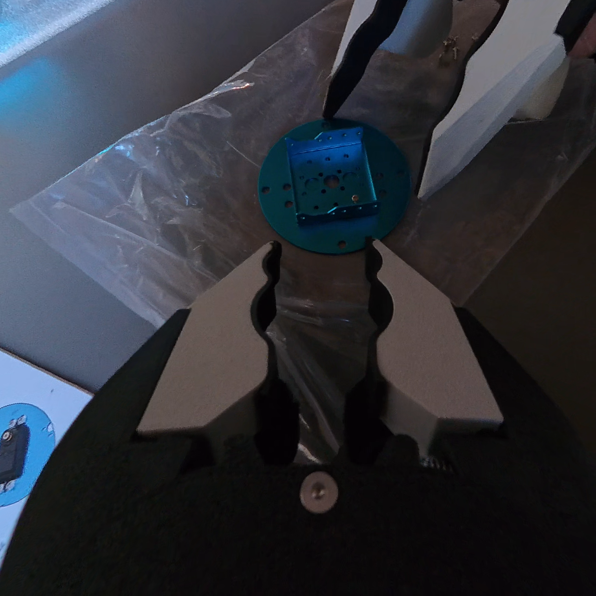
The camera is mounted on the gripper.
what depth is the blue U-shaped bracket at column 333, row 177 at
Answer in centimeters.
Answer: It's roughly 16.0 centimeters from the lens.
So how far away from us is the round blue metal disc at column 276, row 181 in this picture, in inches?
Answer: 6.5 inches.
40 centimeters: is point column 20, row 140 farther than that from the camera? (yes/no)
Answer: no
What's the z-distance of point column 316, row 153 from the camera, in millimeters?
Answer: Looks like 163 millimeters.
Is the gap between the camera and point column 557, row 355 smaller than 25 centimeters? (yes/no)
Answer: yes
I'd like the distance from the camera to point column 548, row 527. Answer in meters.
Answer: Close to 0.049 meters.
